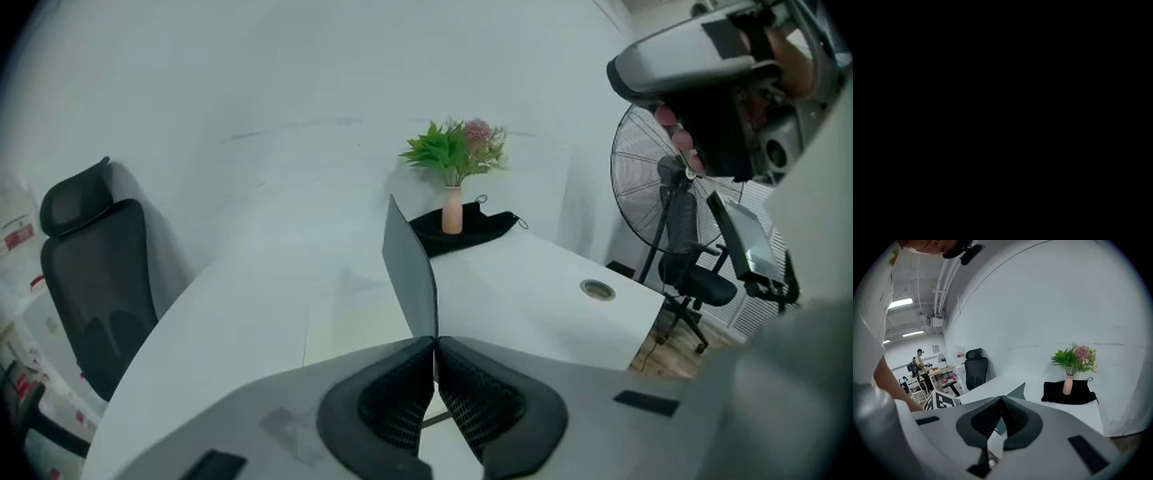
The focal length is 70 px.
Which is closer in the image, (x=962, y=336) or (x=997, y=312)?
(x=997, y=312)

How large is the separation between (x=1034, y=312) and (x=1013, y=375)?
2.024 feet

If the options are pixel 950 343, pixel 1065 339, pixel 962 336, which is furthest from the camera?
pixel 950 343

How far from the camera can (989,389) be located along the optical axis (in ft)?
1.93

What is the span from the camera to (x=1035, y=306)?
0.44 m

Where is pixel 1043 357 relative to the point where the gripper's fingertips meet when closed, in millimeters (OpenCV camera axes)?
(327, -82, 402)

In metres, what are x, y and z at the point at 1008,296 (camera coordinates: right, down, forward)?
(0.058, -0.643, 0.552)

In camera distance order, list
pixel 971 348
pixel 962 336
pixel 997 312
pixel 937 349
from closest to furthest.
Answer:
pixel 997 312 < pixel 971 348 < pixel 962 336 < pixel 937 349

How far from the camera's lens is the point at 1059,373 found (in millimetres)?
449

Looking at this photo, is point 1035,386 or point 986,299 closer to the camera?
point 1035,386

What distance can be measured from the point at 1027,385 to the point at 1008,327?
22.41 inches

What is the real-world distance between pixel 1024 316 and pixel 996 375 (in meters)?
0.76

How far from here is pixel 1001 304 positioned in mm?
630

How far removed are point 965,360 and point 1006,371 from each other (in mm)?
1190

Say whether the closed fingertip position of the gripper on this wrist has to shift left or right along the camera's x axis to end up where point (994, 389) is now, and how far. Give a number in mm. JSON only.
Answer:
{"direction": "left", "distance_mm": 58}

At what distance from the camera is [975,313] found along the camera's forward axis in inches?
37.81

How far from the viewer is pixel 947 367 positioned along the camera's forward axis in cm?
235.9

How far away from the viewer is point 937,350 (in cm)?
359.1

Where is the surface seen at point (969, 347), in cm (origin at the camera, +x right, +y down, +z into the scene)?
(-68.4, -27.8, 135.8)

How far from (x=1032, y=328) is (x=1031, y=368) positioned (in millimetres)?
337

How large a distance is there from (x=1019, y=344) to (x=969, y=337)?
105.1cm

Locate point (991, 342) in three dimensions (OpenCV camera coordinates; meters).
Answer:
(-0.139, -0.237, 0.871)

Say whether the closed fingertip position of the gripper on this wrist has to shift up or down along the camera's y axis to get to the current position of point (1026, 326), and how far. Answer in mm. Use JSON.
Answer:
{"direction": "up", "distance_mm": 341}

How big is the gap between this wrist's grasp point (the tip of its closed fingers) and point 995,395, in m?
0.45

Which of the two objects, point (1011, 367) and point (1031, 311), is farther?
point (1011, 367)

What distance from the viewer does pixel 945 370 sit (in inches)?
83.93

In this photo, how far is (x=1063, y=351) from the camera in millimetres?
399
